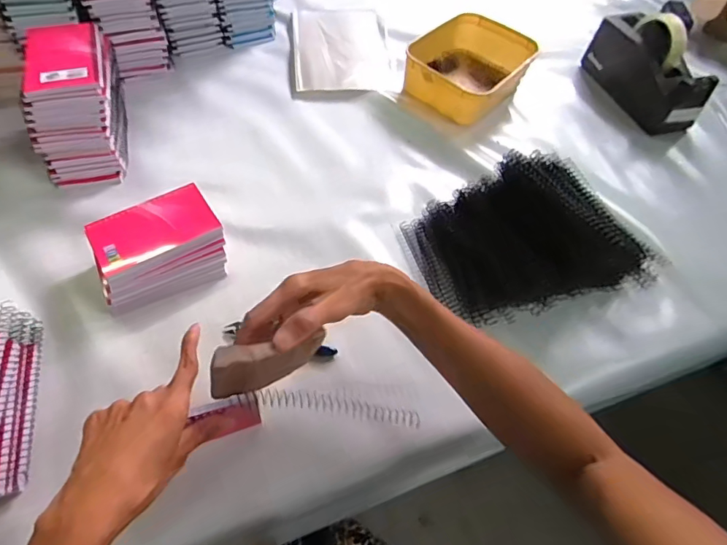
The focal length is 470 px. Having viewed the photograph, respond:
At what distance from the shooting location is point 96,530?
290mm

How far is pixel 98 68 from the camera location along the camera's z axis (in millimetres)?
512

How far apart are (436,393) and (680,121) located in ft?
2.046

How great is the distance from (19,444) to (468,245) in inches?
19.42

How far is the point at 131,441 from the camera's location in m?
0.330

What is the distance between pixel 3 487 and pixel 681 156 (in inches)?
37.63

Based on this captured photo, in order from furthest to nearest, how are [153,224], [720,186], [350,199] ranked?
[720,186] → [350,199] → [153,224]

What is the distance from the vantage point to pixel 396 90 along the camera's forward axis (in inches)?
30.32

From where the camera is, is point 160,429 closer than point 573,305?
Yes

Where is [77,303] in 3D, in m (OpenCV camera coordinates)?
(-0.329, 0.035, 0.513)

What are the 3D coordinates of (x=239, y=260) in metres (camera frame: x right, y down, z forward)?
(-0.151, -0.015, 0.554)

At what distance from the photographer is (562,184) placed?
0.563 metres

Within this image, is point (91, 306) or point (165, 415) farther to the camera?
point (91, 306)

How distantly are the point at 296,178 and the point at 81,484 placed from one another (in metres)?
0.439

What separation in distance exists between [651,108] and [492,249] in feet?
1.420

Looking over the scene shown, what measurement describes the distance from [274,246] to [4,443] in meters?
0.321

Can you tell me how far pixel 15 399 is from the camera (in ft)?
1.330

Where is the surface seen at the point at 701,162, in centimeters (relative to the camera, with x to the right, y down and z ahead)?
(52.3, -17.6, 77.2)

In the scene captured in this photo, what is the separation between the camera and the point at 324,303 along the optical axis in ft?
1.203

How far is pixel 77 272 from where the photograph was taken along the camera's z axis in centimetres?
53.0

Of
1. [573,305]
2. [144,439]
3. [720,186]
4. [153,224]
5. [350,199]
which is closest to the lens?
[144,439]

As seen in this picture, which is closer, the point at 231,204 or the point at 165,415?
the point at 165,415

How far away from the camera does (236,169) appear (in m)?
0.638
